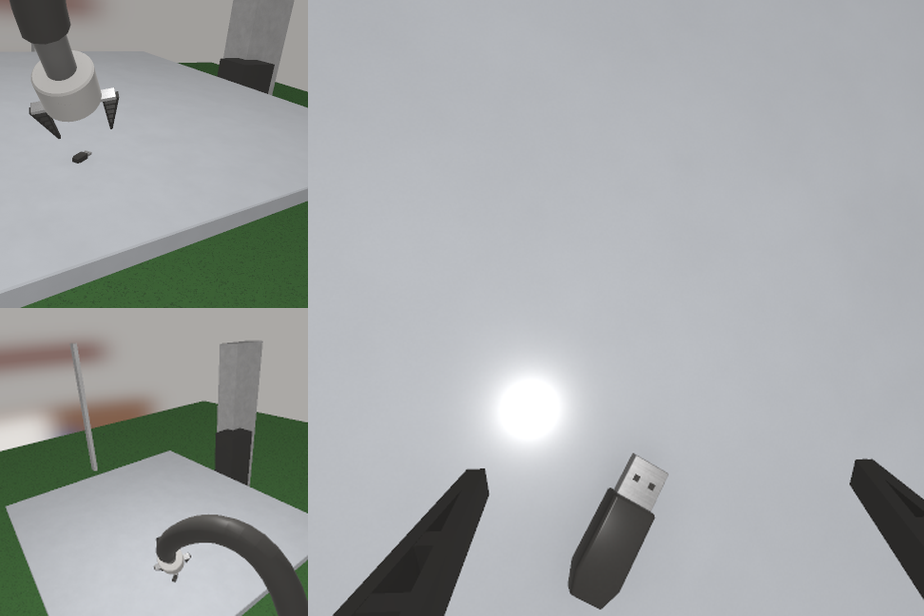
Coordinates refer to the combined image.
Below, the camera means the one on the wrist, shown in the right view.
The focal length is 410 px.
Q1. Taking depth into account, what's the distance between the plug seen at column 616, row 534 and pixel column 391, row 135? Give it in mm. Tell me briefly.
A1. Somewhere around 138 millimeters.

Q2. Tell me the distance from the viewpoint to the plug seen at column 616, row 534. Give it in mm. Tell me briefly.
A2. Looks like 116 millimeters.

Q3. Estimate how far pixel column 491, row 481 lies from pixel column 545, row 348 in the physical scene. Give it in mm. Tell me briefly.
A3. Looks like 41 millimeters.

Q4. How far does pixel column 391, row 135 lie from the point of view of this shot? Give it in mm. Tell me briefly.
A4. About 134 millimeters from the camera.

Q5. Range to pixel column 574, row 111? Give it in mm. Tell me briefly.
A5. The depth is 150 millimeters.

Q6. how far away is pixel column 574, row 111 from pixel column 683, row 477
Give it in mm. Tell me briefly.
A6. About 131 millimeters.

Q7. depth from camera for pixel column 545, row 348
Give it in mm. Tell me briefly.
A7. It's about 131 millimeters away.

